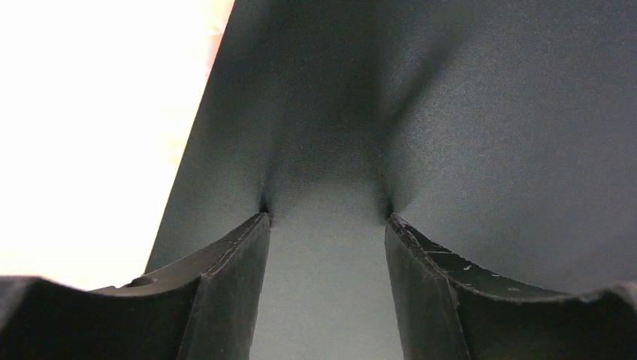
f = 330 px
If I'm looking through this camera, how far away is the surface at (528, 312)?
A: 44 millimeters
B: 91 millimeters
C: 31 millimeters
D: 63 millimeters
A: 44 millimeters
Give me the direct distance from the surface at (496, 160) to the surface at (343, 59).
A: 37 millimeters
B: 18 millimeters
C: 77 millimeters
C: 77 millimeters
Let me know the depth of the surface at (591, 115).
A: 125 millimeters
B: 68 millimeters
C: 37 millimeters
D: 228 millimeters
A: 125 millimeters
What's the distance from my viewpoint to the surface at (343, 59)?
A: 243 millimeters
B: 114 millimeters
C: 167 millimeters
B: 114 millimeters
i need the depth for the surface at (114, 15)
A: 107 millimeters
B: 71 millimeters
A: 107 millimeters
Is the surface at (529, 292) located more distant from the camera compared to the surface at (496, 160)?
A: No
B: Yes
A: No
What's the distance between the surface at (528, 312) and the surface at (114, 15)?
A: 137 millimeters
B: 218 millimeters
A: 137 millimeters
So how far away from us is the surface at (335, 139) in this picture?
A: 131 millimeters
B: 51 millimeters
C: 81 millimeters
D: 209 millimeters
A: 131 millimeters
